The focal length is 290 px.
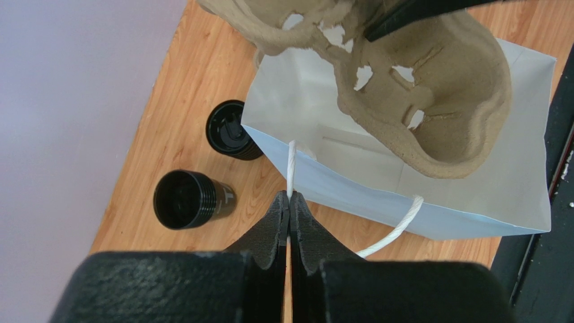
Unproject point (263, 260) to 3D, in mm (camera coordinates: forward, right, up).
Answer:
(67, -6, -22)

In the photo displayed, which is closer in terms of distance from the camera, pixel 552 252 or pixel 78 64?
pixel 552 252

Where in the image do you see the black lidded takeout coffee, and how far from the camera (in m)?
(228,128), 0.484 m

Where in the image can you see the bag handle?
(291, 162)

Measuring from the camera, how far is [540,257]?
1.264 ft

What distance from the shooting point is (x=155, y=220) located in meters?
0.60

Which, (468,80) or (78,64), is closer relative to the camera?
(468,80)

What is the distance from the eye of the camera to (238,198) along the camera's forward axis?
54.1cm

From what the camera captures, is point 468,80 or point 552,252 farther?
point 552,252

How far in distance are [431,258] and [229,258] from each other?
0.47 meters

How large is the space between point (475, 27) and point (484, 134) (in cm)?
5.9

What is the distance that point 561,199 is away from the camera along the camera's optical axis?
38.6cm

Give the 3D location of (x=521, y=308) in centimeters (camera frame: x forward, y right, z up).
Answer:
(38.4, 30.8, -19.2)

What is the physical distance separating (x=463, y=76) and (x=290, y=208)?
0.453 feet

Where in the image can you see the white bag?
(471,195)

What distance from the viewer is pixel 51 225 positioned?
0.55m

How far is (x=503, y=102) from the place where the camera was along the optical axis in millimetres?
156

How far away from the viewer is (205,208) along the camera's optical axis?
1.388 feet

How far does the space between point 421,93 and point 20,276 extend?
72.0 centimetres
